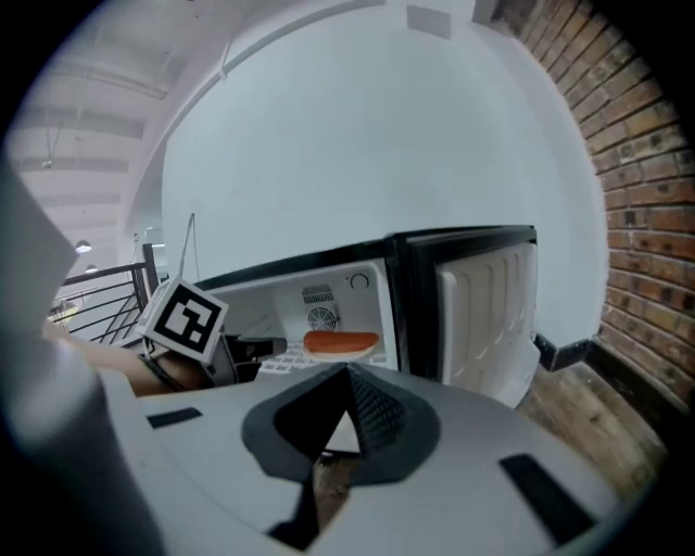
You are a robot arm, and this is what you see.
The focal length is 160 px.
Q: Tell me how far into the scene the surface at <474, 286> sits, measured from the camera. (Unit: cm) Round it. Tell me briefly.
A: In this image, the depth of the surface at <474, 286> is roughly 17 cm.
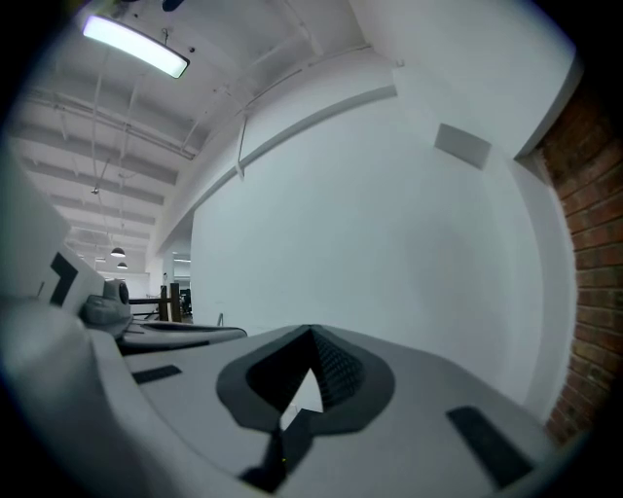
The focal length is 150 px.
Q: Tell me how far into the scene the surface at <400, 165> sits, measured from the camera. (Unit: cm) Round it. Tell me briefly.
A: In this image, the depth of the surface at <400, 165> is roughly 54 cm.
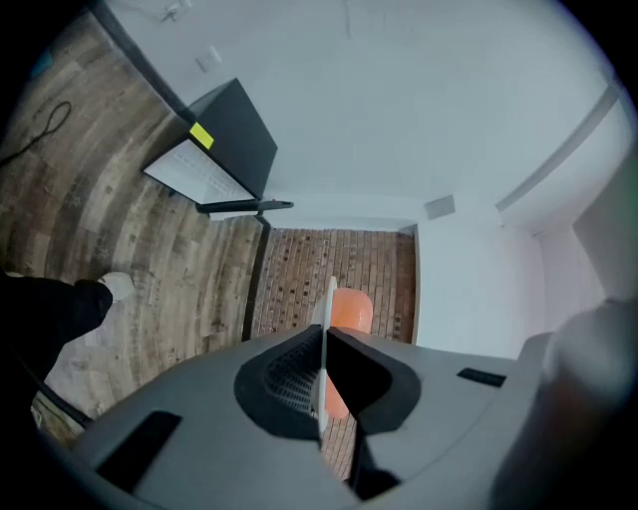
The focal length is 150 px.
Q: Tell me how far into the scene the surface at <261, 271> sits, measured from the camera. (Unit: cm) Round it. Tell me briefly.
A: In this image, the depth of the surface at <261, 271> is roughly 134 cm.
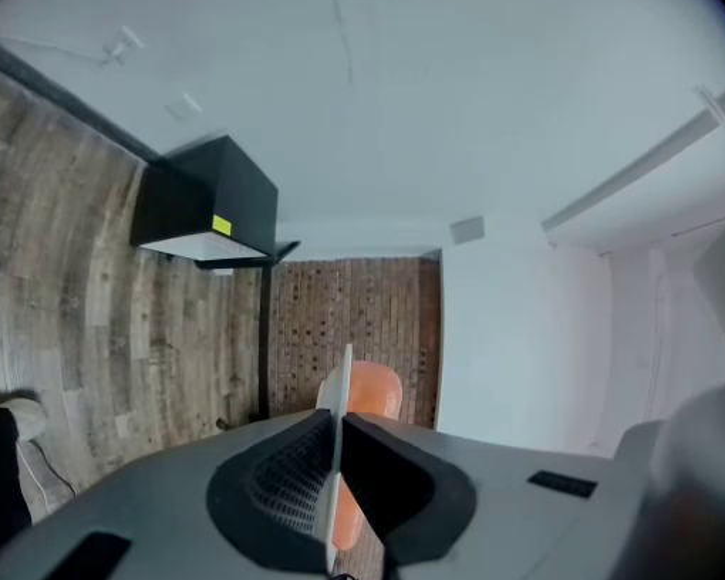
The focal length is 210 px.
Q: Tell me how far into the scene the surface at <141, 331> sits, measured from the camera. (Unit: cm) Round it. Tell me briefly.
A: In this image, the depth of the surface at <141, 331> is roughly 60 cm.
